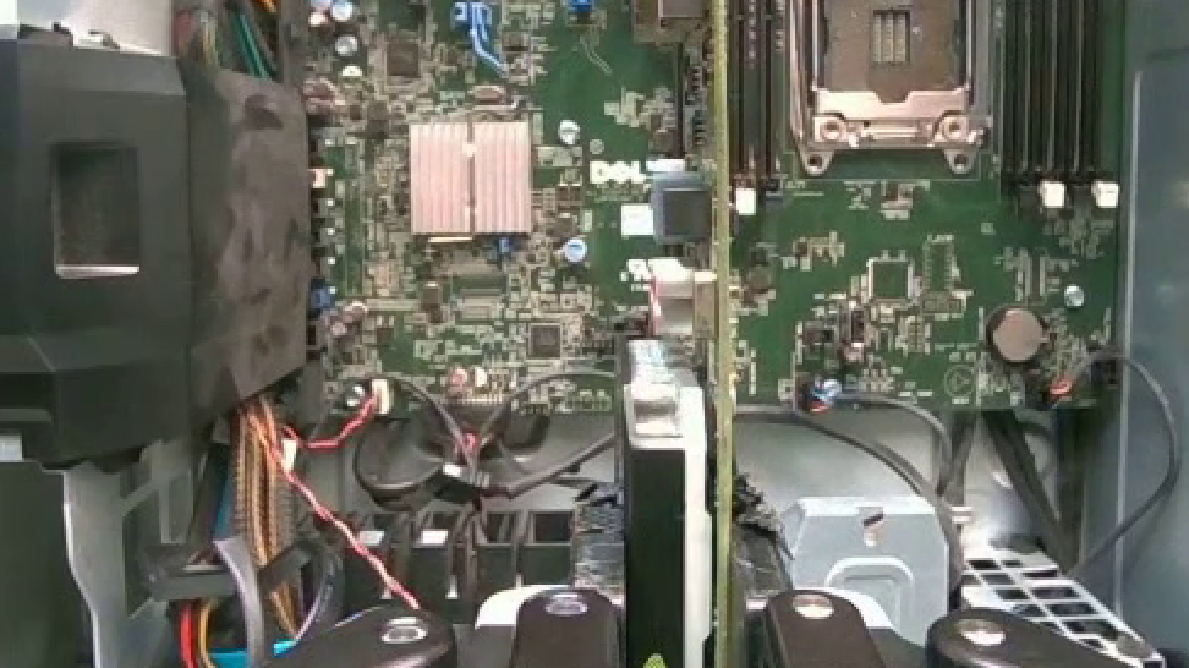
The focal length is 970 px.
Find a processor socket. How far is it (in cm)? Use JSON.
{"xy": [886, 30], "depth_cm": 36.1}
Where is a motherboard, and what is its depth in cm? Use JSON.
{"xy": [918, 103], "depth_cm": 36.1}
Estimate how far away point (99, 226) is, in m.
0.231
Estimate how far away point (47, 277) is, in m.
0.220
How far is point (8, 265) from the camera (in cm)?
21.6
